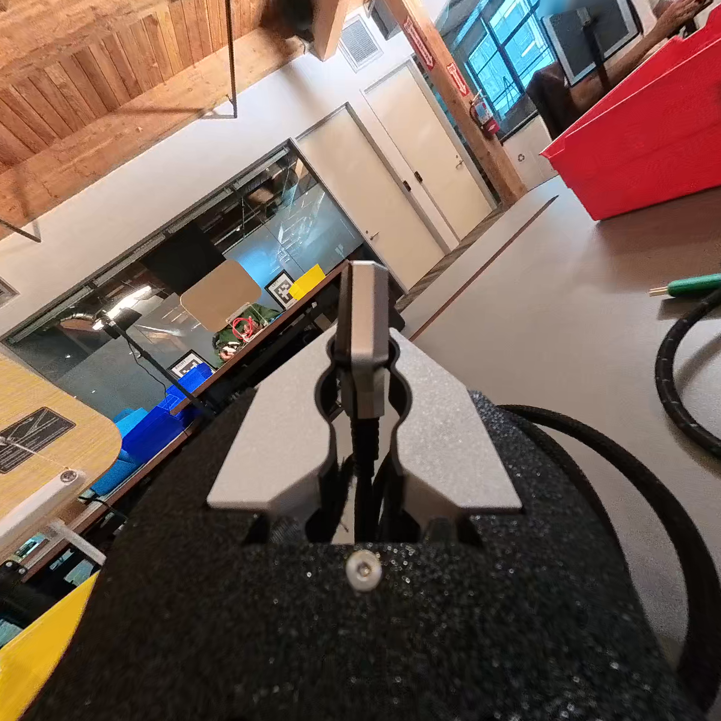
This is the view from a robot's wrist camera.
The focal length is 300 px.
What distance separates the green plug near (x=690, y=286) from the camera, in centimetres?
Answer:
18 cm
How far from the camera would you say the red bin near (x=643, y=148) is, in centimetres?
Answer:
27 cm
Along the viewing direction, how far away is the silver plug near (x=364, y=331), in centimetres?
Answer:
10 cm
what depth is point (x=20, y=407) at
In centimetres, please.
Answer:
33 cm
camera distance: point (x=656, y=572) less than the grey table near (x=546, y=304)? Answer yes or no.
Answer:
yes
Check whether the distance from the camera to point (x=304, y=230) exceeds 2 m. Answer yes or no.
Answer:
yes
